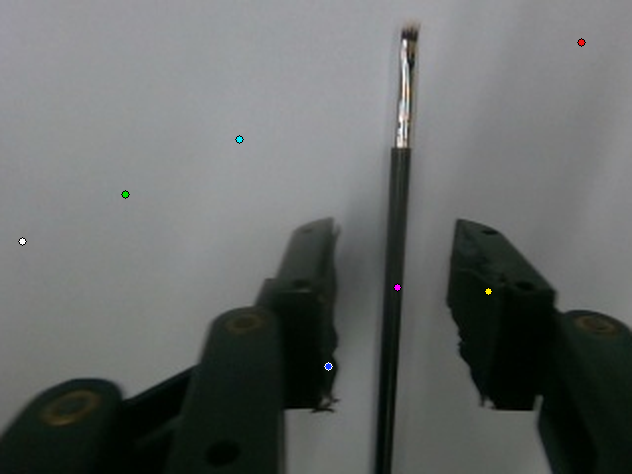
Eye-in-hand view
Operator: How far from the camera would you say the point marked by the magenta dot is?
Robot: 137mm
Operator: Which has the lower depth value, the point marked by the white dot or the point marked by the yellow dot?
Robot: the point marked by the yellow dot
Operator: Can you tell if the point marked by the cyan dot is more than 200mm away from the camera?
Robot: no
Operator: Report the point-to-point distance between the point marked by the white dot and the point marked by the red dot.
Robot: 181mm
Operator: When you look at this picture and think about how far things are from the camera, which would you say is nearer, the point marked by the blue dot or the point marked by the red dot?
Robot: the point marked by the blue dot
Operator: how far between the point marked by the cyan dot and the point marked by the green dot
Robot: 38mm
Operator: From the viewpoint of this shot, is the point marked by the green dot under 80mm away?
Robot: no
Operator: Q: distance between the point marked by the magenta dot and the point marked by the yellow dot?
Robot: 62mm
